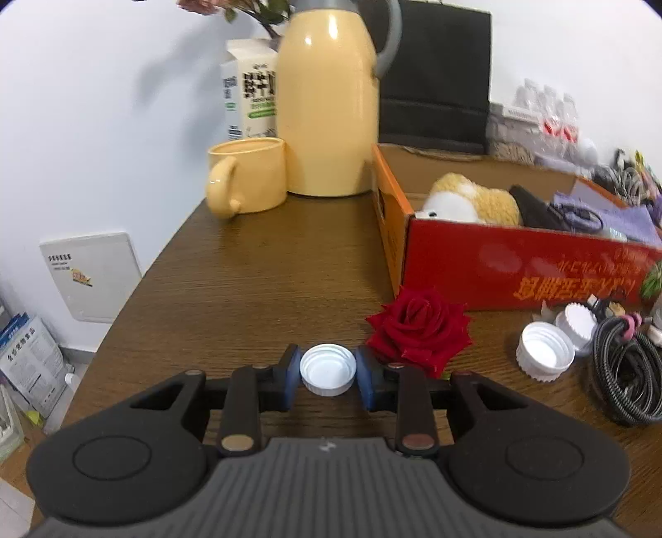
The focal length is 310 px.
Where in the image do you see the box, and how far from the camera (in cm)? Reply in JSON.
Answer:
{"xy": [516, 269], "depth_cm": 18.2}

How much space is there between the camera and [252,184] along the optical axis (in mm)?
338

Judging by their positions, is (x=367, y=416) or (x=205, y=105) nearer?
(x=367, y=416)

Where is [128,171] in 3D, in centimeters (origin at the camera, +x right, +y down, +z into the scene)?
(-48.4, -25.3, 60.0)

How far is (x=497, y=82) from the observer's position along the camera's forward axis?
51.0cm

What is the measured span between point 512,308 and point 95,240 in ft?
3.09

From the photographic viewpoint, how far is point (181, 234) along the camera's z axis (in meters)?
0.32

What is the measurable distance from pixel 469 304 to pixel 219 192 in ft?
0.82

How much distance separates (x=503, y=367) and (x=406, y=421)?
132 mm

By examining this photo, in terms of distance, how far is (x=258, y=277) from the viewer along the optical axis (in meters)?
0.25

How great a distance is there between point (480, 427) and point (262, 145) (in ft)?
1.33

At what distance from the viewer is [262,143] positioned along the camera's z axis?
1.256 feet

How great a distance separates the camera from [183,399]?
2.98 inches

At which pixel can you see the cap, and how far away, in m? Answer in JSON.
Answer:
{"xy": [328, 368], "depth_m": 0.136}

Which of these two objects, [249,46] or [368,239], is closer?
[368,239]

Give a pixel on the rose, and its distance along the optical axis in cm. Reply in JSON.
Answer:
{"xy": [418, 326], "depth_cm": 15.5}

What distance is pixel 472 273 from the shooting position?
0.19 meters

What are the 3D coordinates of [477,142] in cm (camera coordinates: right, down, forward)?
(26.9, -24.3, 48.2)

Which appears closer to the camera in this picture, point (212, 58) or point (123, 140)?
point (212, 58)

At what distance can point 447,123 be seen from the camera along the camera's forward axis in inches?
18.47
